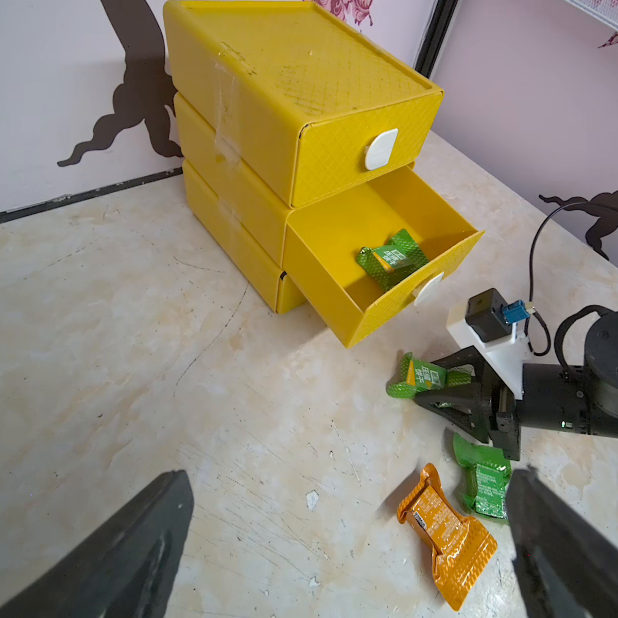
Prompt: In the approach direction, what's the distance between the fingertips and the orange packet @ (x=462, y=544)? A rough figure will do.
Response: About 5 inches.

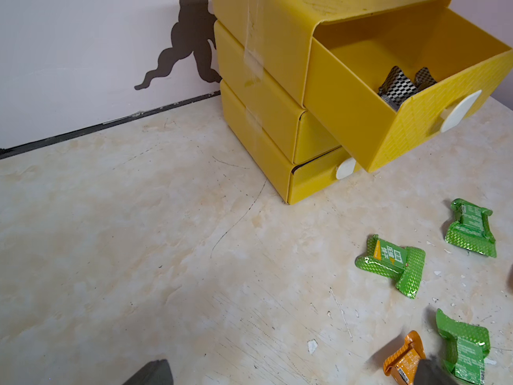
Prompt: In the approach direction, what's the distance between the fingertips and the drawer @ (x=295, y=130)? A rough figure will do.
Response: About 9 inches.

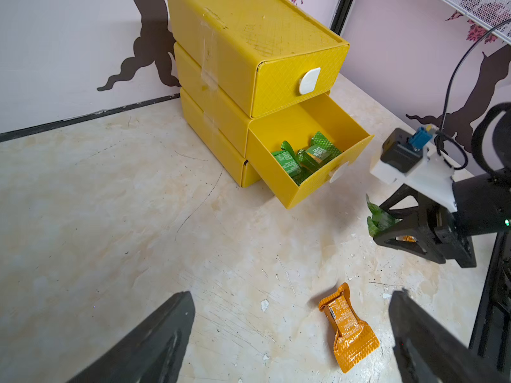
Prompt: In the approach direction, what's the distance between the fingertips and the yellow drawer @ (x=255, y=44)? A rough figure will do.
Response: About 9 inches.

